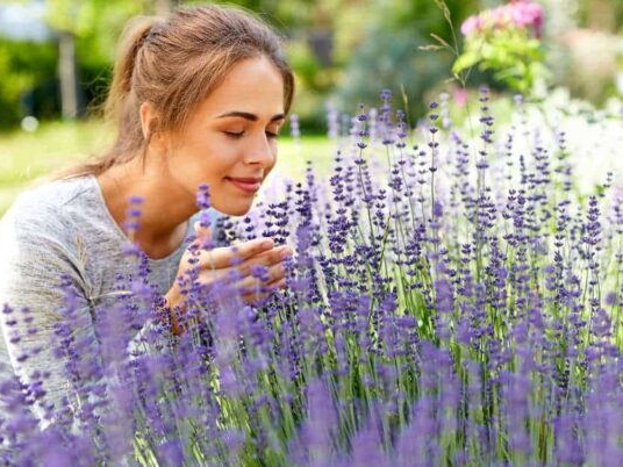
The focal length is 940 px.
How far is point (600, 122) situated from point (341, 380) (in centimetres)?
226

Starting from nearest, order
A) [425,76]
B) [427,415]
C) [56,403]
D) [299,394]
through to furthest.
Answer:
[427,415] < [299,394] < [56,403] < [425,76]

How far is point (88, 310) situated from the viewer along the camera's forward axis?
221 cm

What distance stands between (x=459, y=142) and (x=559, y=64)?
14.3m

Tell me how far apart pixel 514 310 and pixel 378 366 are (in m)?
0.48

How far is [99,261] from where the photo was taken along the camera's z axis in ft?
8.53

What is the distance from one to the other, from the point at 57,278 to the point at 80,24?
10.2 metres

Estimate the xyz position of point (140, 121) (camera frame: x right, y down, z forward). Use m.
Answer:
(-0.49, -0.32, 2.65)

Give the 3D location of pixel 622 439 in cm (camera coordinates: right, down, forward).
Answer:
(56, 37, 173)

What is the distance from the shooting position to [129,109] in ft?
8.99

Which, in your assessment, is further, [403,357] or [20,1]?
[20,1]

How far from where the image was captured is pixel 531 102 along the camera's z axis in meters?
3.85

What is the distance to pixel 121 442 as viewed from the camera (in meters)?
1.39

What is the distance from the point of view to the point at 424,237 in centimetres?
231

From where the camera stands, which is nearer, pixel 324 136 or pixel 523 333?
pixel 523 333

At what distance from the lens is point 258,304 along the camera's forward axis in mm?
2031

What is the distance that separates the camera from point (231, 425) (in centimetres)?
172

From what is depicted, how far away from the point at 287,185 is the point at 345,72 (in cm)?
1425

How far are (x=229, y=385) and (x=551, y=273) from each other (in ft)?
2.45

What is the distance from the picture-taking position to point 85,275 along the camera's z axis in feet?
8.15

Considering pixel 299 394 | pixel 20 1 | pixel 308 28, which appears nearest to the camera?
pixel 299 394

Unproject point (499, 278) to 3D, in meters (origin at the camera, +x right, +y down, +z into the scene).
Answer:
(0.42, 0.10, 2.11)

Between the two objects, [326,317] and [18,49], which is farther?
[18,49]
